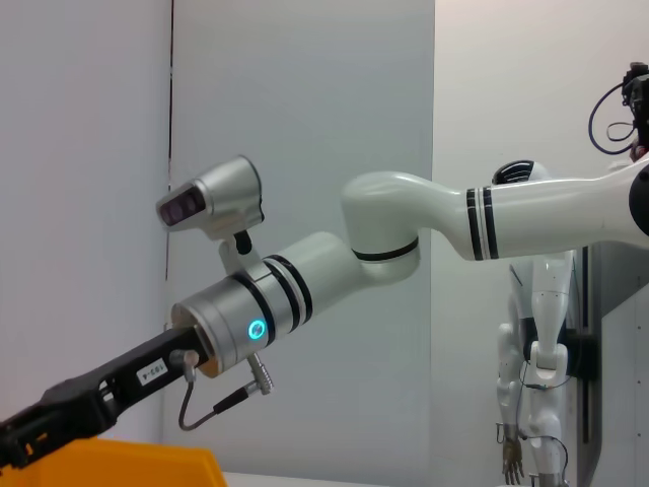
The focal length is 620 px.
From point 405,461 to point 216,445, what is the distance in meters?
0.270

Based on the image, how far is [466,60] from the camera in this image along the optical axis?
2.337 meters

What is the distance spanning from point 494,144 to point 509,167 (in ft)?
0.920

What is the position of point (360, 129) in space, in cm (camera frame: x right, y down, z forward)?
(6.2, -16.8, 88.9)

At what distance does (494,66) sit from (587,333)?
1.044 metres

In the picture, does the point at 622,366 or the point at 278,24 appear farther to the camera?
the point at 622,366

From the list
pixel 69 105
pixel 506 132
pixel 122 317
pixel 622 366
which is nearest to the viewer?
pixel 69 105

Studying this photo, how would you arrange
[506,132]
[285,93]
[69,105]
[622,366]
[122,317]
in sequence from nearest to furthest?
1. [69,105]
2. [122,317]
3. [285,93]
4. [622,366]
5. [506,132]

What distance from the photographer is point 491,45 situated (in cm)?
231.8

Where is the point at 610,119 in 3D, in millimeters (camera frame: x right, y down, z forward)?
(1055, -457, 2246)

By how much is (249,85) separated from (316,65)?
0.104 meters

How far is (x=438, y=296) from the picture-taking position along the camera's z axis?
2366mm

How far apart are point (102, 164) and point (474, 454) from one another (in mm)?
1957

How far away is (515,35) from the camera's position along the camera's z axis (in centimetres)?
230.2

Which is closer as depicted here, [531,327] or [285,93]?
[285,93]

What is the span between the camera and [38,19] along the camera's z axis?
648mm

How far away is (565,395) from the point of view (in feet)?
5.721

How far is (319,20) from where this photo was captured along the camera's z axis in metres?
0.910

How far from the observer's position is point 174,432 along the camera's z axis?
911 millimetres

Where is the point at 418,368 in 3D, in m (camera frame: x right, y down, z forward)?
(0.139, 0.170, 0.854)

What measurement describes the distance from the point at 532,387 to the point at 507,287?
0.635 metres

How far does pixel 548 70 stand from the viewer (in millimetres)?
2277

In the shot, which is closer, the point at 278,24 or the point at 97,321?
the point at 97,321
